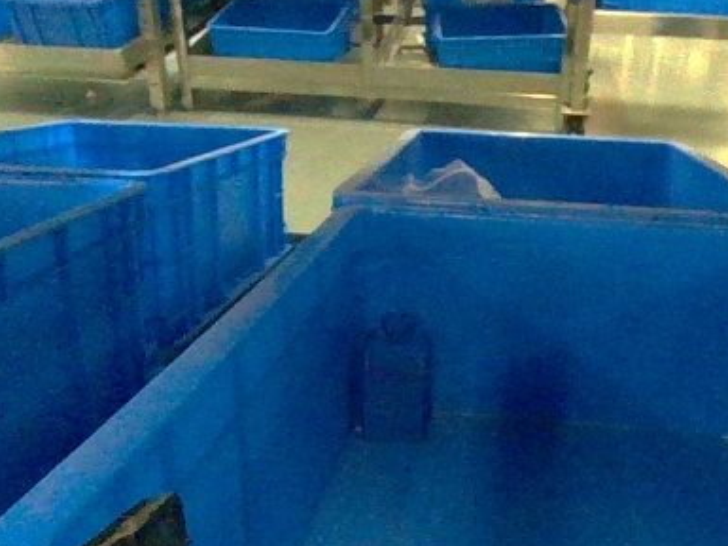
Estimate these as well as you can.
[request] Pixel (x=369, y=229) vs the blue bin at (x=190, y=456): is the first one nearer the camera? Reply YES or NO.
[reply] NO
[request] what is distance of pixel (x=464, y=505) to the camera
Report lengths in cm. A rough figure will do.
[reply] roughly 46cm
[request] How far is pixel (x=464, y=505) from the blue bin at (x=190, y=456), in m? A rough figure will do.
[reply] roughly 0.25m
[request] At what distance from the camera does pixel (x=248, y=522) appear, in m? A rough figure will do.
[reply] roughly 0.32m
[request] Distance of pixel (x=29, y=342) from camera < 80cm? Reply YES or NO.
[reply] YES
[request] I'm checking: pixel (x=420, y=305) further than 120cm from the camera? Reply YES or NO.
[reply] NO
